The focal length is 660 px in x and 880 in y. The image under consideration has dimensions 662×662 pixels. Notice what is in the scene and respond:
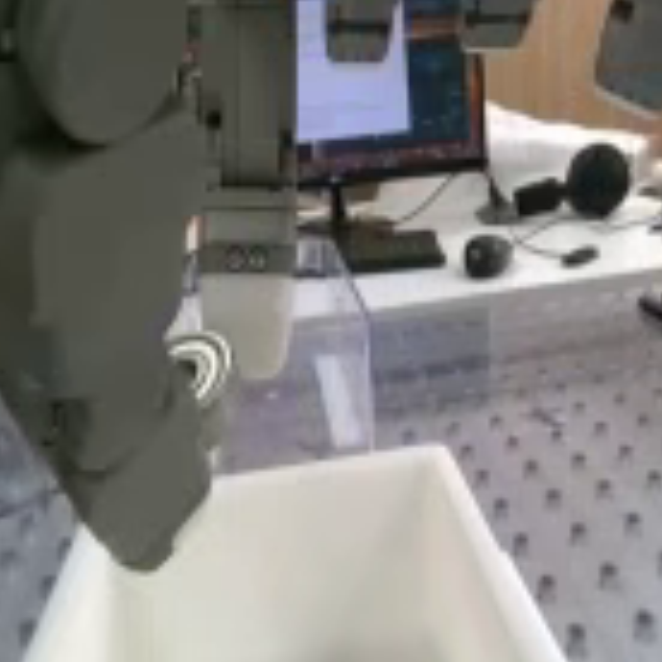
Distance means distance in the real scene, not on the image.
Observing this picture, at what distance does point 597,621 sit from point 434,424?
0.130 m

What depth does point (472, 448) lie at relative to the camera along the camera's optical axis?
0.309m

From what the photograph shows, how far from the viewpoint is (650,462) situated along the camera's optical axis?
28.4cm

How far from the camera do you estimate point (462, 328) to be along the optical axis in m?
0.443

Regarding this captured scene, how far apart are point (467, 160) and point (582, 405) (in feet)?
2.688

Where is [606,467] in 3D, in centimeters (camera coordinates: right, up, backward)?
(12.0, -4.5, -28.5)

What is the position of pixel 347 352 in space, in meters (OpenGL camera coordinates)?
(0.009, -0.008, -0.329)

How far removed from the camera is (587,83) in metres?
2.633

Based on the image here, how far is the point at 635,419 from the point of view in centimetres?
31.6

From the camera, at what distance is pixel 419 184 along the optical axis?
129.2cm

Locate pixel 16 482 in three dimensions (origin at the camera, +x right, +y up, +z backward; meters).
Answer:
(-0.155, -0.056, -0.329)

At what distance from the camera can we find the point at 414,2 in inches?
42.80

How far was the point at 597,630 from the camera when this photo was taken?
21.0 centimetres

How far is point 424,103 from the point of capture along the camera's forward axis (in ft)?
3.623

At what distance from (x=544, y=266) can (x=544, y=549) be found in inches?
23.35
